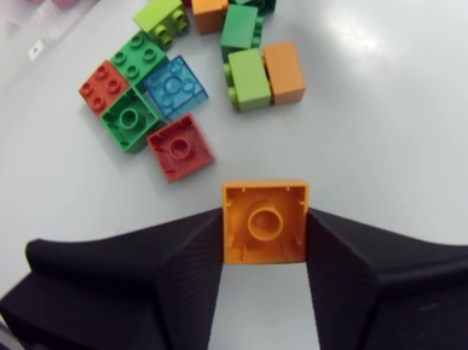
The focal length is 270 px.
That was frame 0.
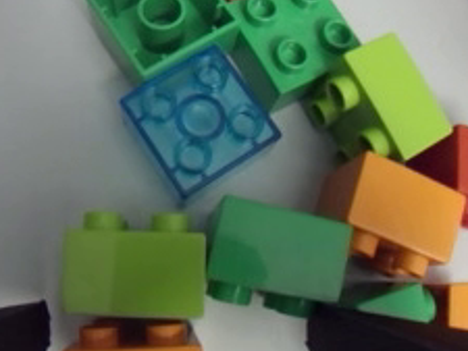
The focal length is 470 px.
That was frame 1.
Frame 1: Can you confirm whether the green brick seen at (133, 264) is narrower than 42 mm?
Yes
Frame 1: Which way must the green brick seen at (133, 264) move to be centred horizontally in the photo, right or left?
right
